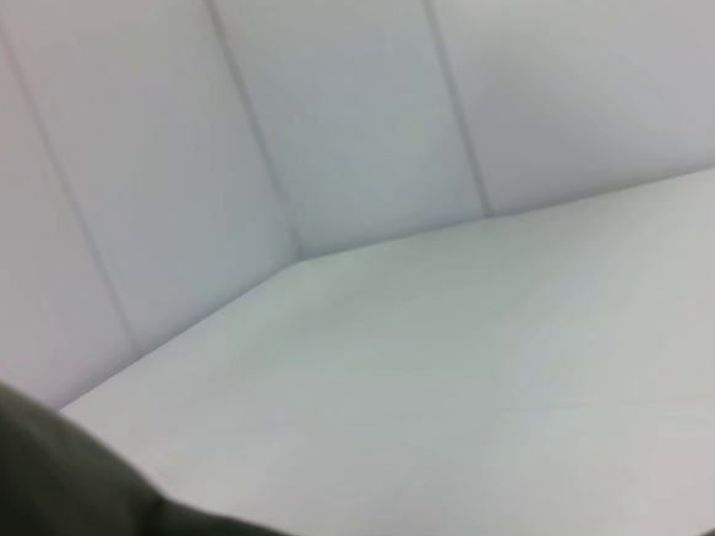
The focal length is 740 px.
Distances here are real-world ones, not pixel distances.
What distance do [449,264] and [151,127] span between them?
527 millimetres

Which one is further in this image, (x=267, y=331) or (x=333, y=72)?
(x=333, y=72)

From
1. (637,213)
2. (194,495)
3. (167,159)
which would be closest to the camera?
(194,495)

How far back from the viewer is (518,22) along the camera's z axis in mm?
1001

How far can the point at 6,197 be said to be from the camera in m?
0.952

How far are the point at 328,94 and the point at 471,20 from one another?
274mm

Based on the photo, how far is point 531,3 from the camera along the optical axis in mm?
982

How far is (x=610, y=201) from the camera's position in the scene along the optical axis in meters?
0.968

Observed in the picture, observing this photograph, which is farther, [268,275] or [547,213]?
[268,275]

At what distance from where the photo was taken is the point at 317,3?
115.4 centimetres

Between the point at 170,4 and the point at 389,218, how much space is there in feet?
1.628

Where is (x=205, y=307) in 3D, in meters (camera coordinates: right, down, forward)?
(-0.244, 0.064, 1.186)

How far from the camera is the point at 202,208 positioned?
1209mm

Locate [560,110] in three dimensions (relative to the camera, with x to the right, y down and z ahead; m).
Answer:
(0.275, -0.214, 1.013)

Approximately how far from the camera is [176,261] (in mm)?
1153

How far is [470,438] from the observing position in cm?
47.9

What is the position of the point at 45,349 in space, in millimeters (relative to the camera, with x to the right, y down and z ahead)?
(-403, 105, 965)

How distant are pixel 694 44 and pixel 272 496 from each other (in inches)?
29.25

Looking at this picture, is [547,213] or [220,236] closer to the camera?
[547,213]

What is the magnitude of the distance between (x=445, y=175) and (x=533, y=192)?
0.140 meters

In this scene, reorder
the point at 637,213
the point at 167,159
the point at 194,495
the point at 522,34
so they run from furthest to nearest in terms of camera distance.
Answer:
the point at 167,159 > the point at 522,34 > the point at 637,213 > the point at 194,495

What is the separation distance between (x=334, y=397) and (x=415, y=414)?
11.1cm

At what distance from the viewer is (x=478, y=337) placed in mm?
657
